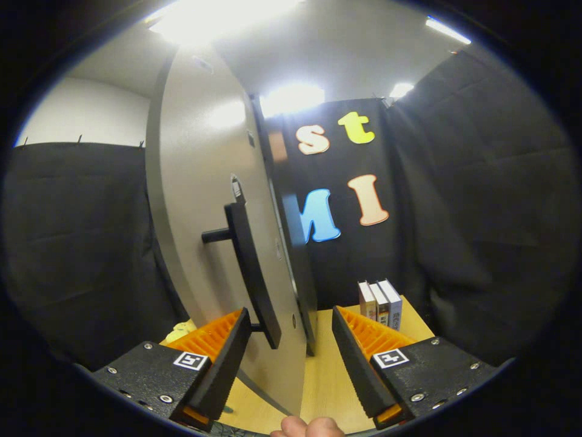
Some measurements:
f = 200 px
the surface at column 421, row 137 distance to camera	82.5 cm
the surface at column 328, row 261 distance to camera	102.6 cm
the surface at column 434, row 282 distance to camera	84.8 cm
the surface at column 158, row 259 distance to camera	103.9 cm
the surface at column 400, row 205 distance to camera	101.1 cm
